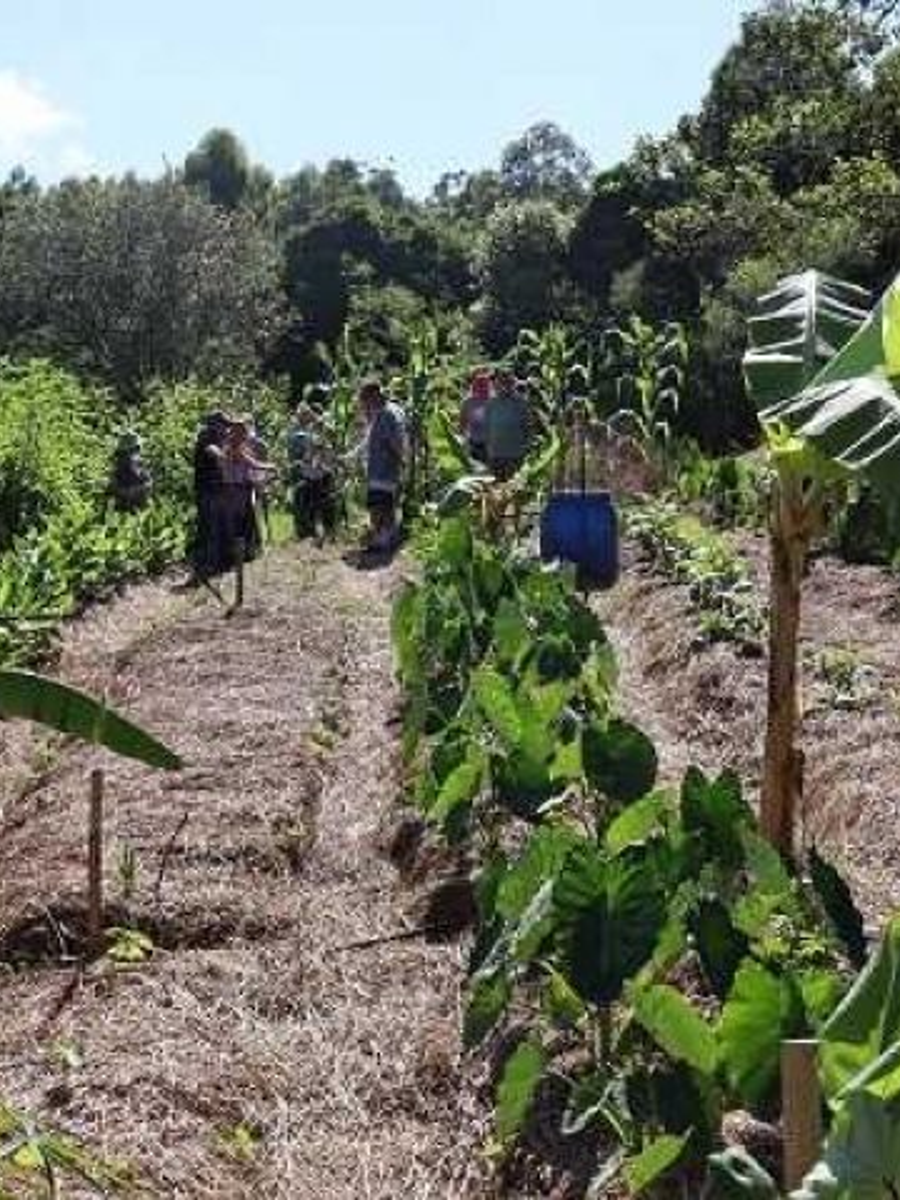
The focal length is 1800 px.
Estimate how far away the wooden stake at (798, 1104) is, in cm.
255.3
